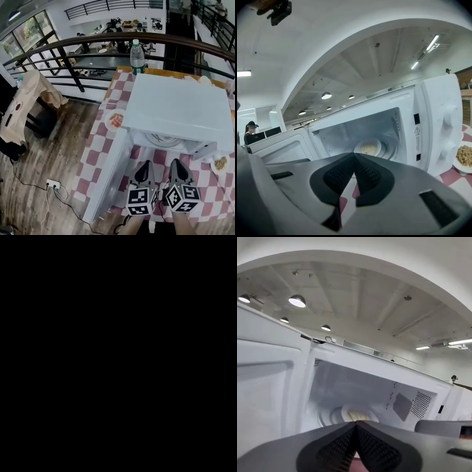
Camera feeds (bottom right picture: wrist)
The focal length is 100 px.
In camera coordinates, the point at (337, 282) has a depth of 2545 mm.
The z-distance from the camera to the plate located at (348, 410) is 320 mm.
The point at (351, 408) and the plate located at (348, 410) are 31 mm apart.
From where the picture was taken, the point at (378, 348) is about 4548 mm away.
